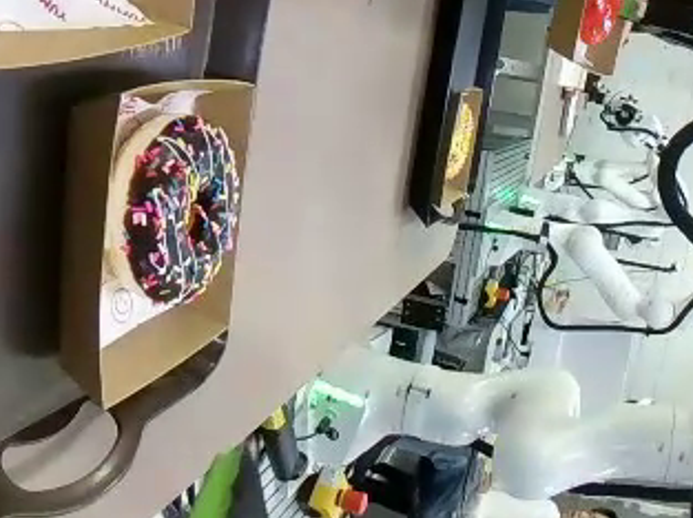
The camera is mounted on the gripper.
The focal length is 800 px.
The real-world distance between the spot at <9, 339> and the spot at <386, 184> is approximately 55.2 cm.
From the look of it, the spot at <386, 184> is 84.1 cm from the camera.
The distance from the camera to the spot at <417, 45> is 83.6 cm.
Going straight from the spot at <525, 167> to the spot at <18, 189> covers 269.1 cm.
Weighing the spot at <18, 189> against the spot at <525, 167> for camera distance, the nearer is the spot at <18, 189>.
From the viewpoint of this photo, the spot at <521, 291> is 316.3 cm away.
From the spot at <417, 45> to the spot at <521, 291> it is 243.6 cm.
The estimated depth of the spot at <45, 302> from the camera is 35.5 cm.
